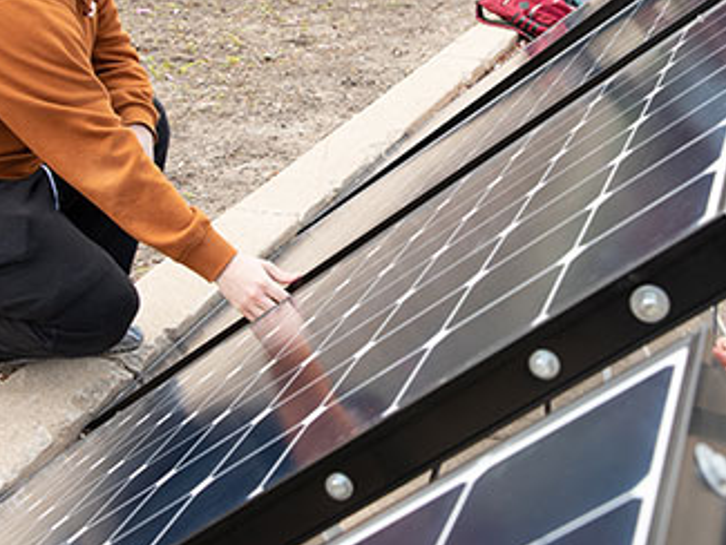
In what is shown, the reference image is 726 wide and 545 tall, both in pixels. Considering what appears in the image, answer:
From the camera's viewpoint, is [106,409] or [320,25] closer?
[106,409]

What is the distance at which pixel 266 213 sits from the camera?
4.87 metres

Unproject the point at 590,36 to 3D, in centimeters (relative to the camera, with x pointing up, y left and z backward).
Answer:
(73, -71, -366)

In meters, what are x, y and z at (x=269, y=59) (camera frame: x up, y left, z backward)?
(1.34, 0.59, -7.49)

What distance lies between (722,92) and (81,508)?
4.71 ft

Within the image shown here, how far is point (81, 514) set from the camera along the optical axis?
2281 millimetres

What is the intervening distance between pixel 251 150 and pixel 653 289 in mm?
4785

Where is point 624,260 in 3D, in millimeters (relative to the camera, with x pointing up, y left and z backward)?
(13, -262, -1194)

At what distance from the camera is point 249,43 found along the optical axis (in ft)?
25.9

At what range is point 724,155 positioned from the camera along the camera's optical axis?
4.30 feet

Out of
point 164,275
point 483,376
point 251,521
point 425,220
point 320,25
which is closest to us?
point 483,376

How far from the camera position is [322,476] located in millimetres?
1421

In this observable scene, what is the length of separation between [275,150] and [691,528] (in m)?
5.09

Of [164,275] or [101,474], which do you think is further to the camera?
[164,275]

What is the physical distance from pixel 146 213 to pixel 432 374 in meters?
1.80

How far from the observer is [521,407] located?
50.0 inches

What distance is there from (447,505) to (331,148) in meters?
4.59

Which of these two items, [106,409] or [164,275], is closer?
[106,409]

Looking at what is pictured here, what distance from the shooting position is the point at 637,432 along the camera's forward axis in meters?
0.89

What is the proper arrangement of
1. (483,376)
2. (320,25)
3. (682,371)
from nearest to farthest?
(682,371) < (483,376) < (320,25)

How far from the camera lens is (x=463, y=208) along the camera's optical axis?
2204 mm

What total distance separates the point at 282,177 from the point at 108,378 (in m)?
1.73

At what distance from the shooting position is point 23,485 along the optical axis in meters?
3.18
